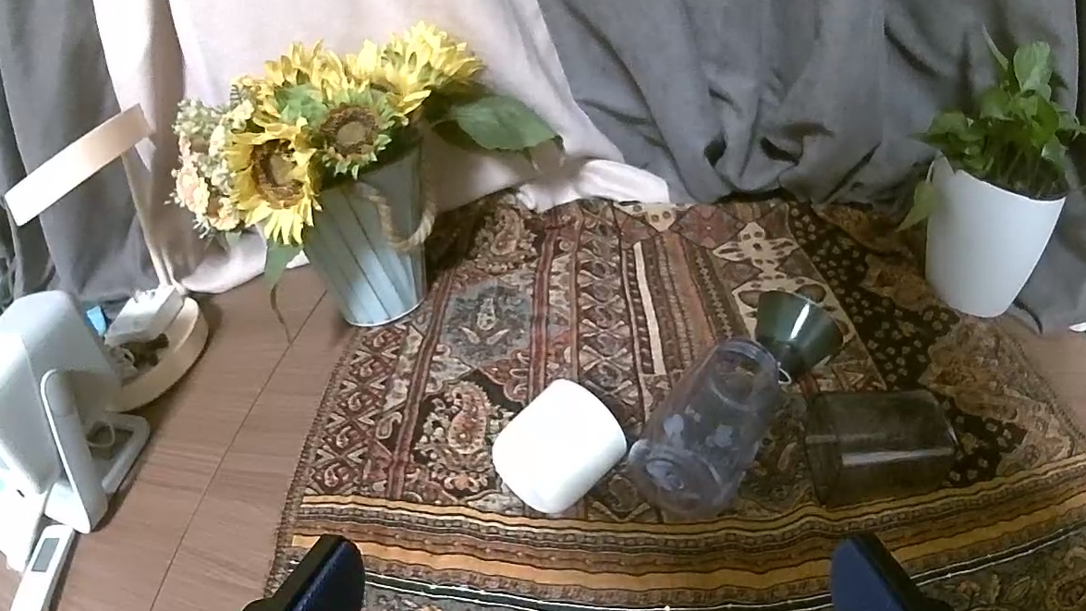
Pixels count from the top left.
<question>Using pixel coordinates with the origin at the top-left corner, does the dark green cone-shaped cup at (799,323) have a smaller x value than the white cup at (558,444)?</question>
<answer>no</answer>
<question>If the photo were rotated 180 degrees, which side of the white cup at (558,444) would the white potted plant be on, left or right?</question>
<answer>left</answer>
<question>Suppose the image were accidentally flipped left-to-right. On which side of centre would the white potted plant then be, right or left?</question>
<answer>left</answer>
